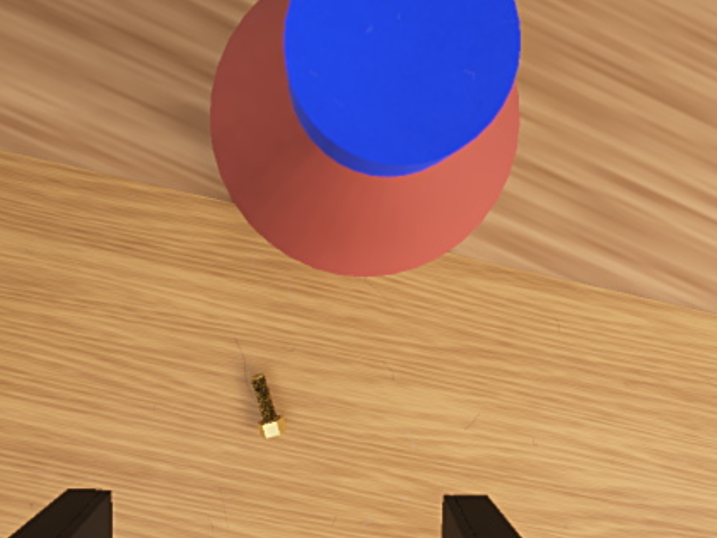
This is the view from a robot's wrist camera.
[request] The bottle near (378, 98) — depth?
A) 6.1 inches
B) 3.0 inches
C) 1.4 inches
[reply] B
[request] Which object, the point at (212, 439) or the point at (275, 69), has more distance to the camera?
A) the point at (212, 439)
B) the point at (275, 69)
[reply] A
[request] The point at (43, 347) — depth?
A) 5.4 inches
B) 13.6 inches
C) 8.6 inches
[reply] C
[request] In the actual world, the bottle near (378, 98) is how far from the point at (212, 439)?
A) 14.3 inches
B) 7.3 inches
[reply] B
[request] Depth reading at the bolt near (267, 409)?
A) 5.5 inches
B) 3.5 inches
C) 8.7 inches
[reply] C
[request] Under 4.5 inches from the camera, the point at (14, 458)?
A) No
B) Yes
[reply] A
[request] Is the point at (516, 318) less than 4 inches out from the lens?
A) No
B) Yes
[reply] A
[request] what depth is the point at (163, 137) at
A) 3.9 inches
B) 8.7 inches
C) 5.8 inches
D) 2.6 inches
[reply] B
